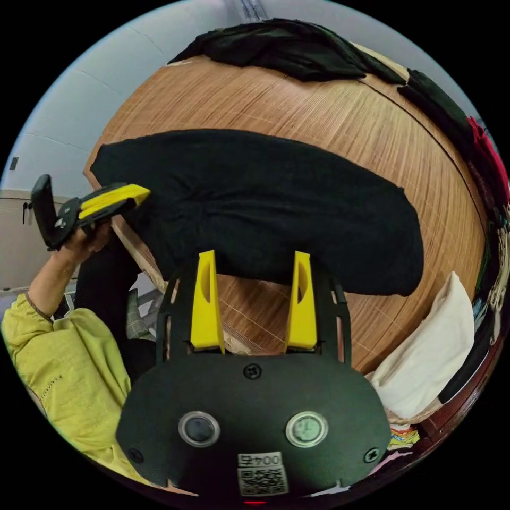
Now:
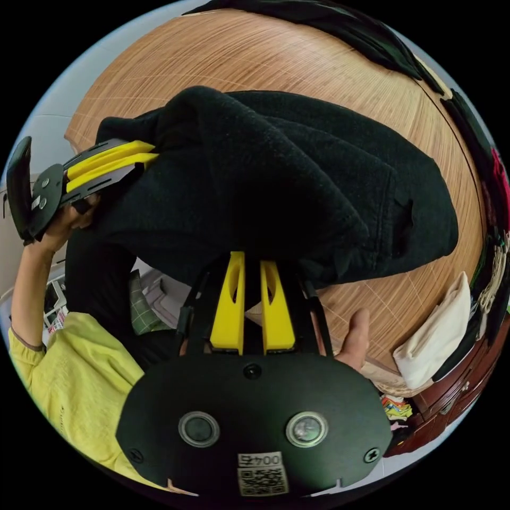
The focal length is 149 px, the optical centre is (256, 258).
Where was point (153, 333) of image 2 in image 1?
[141, 340]
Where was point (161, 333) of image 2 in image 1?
[145, 340]
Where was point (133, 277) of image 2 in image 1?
[132, 293]
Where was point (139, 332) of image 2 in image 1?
[129, 337]
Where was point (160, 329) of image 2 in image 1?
[148, 339]
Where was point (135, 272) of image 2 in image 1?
[134, 290]
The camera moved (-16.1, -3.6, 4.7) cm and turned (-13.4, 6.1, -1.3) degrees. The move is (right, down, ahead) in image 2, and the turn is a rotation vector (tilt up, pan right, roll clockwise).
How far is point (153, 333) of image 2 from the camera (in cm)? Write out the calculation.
Match in image 1: (141, 340)
Lens distortion: too large to triangulate
Estimated depth ~ 35.4 cm
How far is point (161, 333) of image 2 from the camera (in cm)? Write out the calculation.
Match in image 1: (145, 340)
Lens distortion: too large to triangulate
Estimated depth ~ 36.5 cm
